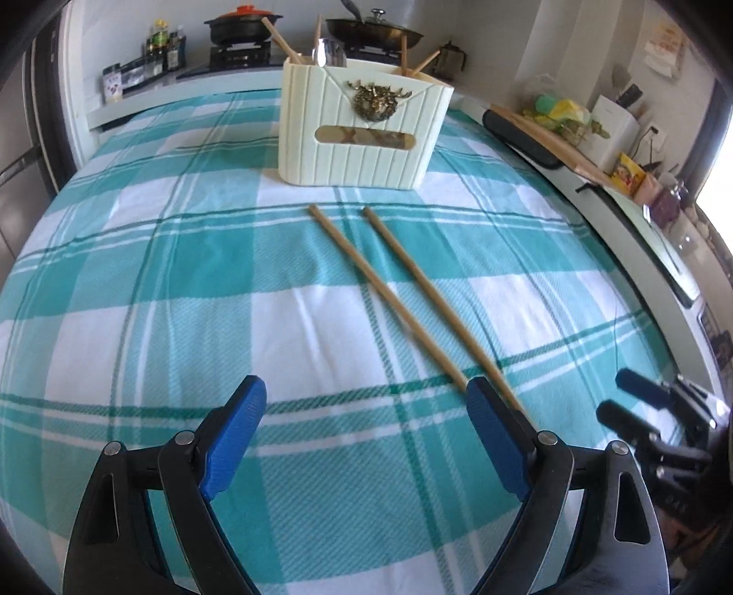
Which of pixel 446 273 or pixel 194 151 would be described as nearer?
pixel 446 273

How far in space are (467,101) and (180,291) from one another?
0.79 m

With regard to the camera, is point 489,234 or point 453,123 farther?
point 453,123

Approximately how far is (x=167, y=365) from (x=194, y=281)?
6.5 centimetres

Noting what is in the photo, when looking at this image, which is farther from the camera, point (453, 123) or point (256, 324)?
point (453, 123)

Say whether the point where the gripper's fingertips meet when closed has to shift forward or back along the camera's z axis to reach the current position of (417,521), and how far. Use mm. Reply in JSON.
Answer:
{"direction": "back", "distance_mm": 20}

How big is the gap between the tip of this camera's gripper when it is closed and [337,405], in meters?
0.03

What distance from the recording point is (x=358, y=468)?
125 millimetres

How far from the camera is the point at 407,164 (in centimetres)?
26.3

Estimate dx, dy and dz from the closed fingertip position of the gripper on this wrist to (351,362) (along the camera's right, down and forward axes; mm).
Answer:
(-7, -1, 29)

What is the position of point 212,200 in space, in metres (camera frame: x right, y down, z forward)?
(-0.144, -0.097, 0.228)

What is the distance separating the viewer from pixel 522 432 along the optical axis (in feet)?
0.22

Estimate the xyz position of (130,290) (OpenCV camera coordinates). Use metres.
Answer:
(-0.174, -0.009, 0.158)

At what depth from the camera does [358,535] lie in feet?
0.34

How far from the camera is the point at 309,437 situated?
0.429 feet

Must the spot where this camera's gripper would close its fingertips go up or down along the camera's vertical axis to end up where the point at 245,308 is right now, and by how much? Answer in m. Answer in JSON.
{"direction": "up", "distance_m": 0.031}

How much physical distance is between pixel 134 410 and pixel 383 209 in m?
0.26

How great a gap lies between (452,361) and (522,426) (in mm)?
100

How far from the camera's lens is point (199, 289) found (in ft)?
0.56

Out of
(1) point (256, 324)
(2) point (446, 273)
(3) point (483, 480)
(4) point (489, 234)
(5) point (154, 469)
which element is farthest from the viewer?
(4) point (489, 234)

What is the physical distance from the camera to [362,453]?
0.13 meters

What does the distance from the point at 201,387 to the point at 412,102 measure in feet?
0.90

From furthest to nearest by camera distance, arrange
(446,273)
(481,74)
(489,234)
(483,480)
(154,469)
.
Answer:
(481,74) > (489,234) > (446,273) > (483,480) > (154,469)

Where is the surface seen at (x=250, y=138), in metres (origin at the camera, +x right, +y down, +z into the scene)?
(-0.155, -0.225, 0.318)

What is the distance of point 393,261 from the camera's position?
0.22 metres

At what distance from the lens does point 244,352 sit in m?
0.15

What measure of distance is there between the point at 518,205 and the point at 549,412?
28.6 cm
